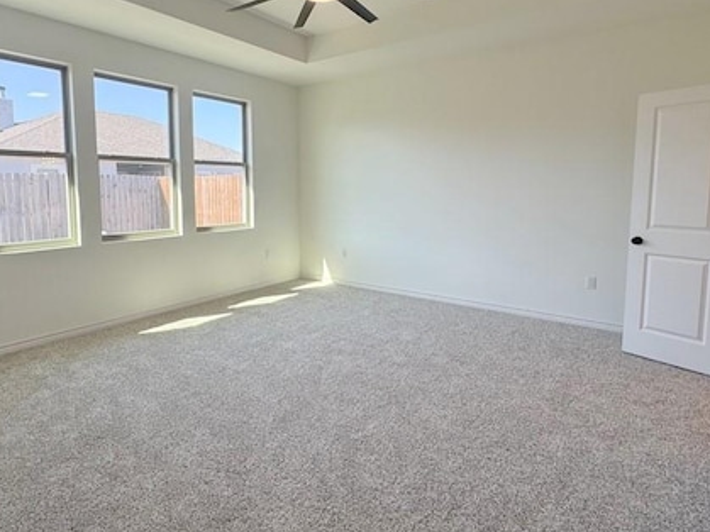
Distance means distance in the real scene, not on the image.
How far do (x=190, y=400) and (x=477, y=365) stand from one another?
2032 millimetres

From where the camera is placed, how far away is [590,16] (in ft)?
12.2

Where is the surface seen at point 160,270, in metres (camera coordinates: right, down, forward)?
(-2.04, 0.03, 4.64)

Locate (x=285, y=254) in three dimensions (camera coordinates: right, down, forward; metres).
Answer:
(-0.98, -0.17, 6.24)

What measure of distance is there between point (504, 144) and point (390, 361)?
2565mm

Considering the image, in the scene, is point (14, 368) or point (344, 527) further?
point (14, 368)

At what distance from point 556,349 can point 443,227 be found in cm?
182

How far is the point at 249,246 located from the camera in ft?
18.6

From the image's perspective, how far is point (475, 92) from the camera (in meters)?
4.79

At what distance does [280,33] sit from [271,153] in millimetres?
1589

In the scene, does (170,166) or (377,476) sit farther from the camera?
(170,166)

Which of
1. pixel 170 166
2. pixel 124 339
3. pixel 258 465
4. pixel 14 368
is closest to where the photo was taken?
pixel 258 465

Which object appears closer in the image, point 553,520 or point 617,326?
point 553,520

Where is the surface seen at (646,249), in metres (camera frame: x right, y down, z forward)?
(2.17, -0.15, 3.71)

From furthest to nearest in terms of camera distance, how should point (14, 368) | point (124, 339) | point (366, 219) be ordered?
point (366, 219) > point (124, 339) > point (14, 368)

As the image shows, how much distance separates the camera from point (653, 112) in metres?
3.54

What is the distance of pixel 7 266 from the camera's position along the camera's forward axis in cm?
344

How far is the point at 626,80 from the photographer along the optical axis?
408 cm

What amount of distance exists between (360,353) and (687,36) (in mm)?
3617

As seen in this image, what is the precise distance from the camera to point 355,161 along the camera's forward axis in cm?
574

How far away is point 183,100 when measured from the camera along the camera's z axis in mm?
4601

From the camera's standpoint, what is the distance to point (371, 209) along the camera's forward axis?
5722 millimetres

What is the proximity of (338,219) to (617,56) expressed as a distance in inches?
133
